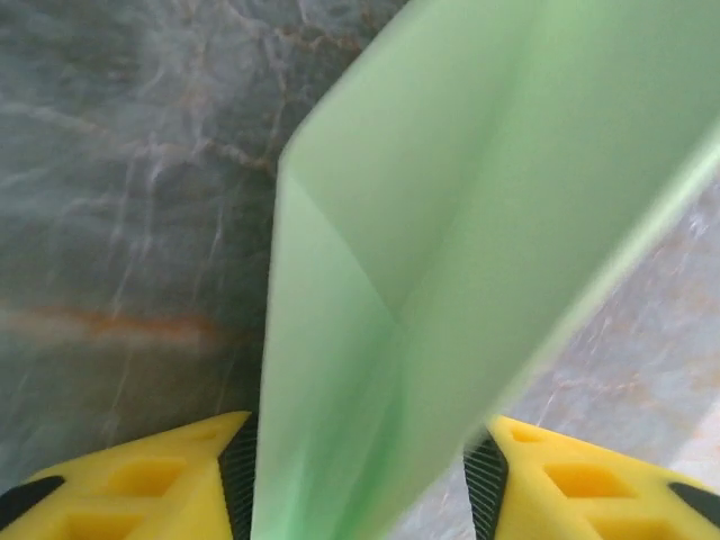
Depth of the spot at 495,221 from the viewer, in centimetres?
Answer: 8.7 cm
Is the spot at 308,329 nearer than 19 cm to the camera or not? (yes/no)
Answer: yes
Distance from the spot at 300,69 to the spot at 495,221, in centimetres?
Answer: 4.6 cm
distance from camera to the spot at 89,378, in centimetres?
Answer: 7.2 cm
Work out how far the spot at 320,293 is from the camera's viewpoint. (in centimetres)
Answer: 8.3 cm
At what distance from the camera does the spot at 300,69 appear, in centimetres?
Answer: 7.1 cm
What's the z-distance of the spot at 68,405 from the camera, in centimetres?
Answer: 7.1 cm
